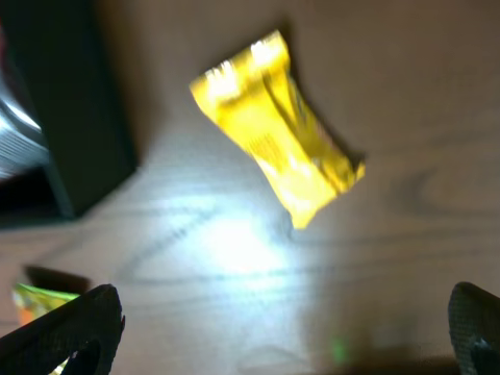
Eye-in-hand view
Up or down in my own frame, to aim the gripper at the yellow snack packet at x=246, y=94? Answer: Up.
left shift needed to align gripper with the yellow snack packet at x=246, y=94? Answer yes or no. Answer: Yes.
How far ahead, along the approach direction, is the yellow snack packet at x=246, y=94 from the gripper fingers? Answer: Approx. 0.135 m.
